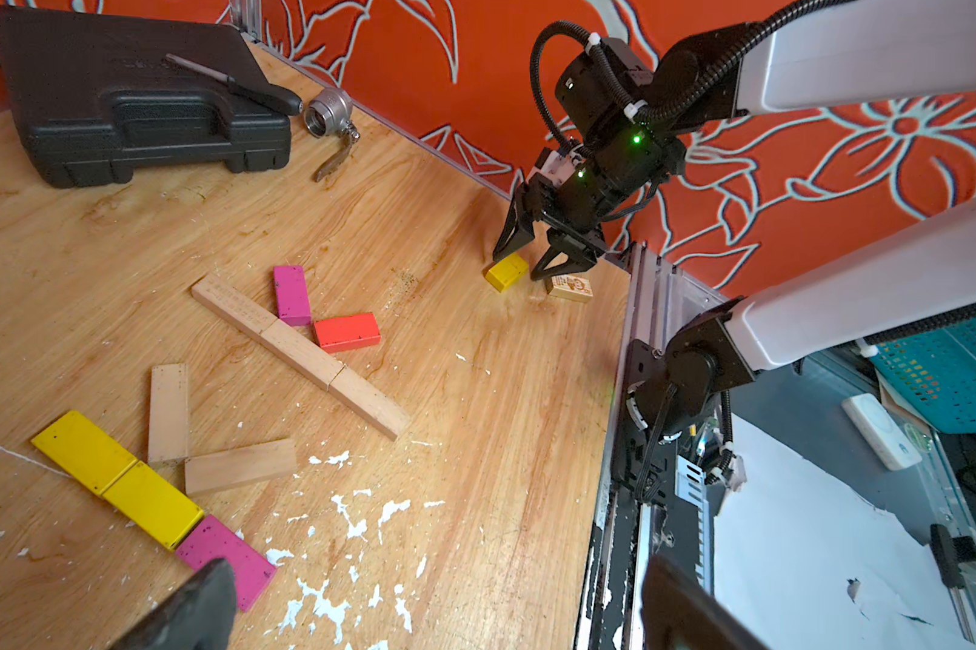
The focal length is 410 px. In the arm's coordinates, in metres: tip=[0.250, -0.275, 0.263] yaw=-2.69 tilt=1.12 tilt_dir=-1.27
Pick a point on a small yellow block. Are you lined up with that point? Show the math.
Small yellow block: at (142, 495)
Where the gripper would land, going straight down: (336, 633)
Offset right in the image ≈ -0.142 m
Offset up in the image ≈ 0.070 m
Image right, in the arm's axes = (cos(yaw), sin(yaw)) = (cos(-2.69), sin(-2.69)) = (-0.900, -0.436)
Image up, in the arm's axes = (-sin(yaw), cos(yaw)) = (0.436, -0.900)
Move = offset right * image right + offset up * image up = -0.142 * (-0.900, -0.436) + 0.070 * (0.436, -0.900) = (0.158, -0.001) m
Goal = tip + move = (0.250, -0.275) + (0.158, -0.001) = (0.408, -0.276) m
Distance to move = sqrt(0.158^2 + (-0.001)^2) = 0.158 m
Lined up (within 0.02 m)? 0.158 >= 0.02, so no
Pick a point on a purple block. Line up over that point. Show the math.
Purple block: at (211, 541)
Where the gripper would land, going straight down: (336, 633)
Offset right in the image ≈ -0.092 m
Offset up in the image ≈ 0.047 m
Image right, in the arm's axes = (cos(yaw), sin(yaw)) = (cos(-2.69), sin(-2.69)) = (-0.900, -0.436)
Image up, in the arm's axes = (-sin(yaw), cos(yaw)) = (0.436, -0.900)
Move = offset right * image right + offset up * image up = -0.092 * (-0.900, -0.436) + 0.047 * (0.436, -0.900) = (0.103, -0.002) m
Goal = tip + move = (0.250, -0.275) + (0.103, -0.002) = (0.353, -0.277) m
Distance to move = sqrt(0.103^2 + (-0.002)^2) = 0.103 m
Already lined up (within 0.02 m)? 0.103 >= 0.02, so no
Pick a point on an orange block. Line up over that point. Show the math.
Orange block: at (353, 331)
Where the gripper would land, going straight down: (336, 633)
Offset right in the image ≈ -0.019 m, ignoring height (the point only appears right of the landing spot because of the viewpoint)
Offset up in the image ≈ 0.231 m
Image right, in the arm's axes = (cos(yaw), sin(yaw)) = (cos(-2.69), sin(-2.69)) = (-0.900, -0.436)
Image up, in the arm's axes = (-sin(yaw), cos(yaw)) = (0.436, -0.900)
Move = offset right * image right + offset up * image up = -0.019 * (-0.900, -0.436) + 0.231 * (0.436, -0.900) = (0.118, -0.200) m
Goal = tip + move = (0.250, -0.275) + (0.118, -0.200) = (0.368, -0.475) m
Distance to move = sqrt(0.118^2 + (-0.200)^2) = 0.232 m
Already lined up (within 0.02 m)? 0.232 >= 0.02, so no
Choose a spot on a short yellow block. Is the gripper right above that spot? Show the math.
Short yellow block: at (74, 442)
Where the gripper would land, going straight down: (336, 633)
Offset right in the image ≈ -0.194 m
Offset up in the image ≈ 0.099 m
Image right, in the arm's axes = (cos(yaw), sin(yaw)) = (cos(-2.69), sin(-2.69)) = (-0.900, -0.436)
Image up, in the arm's axes = (-sin(yaw), cos(yaw)) = (0.436, -0.900)
Move = offset right * image right + offset up * image up = -0.194 * (-0.900, -0.436) + 0.099 * (0.436, -0.900) = (0.218, -0.005) m
Goal = tip + move = (0.250, -0.275) + (0.218, -0.005) = (0.468, -0.280) m
Distance to move = sqrt(0.218^2 + (-0.005)^2) = 0.218 m
Lined up (within 0.02 m)? 0.218 >= 0.02, so no
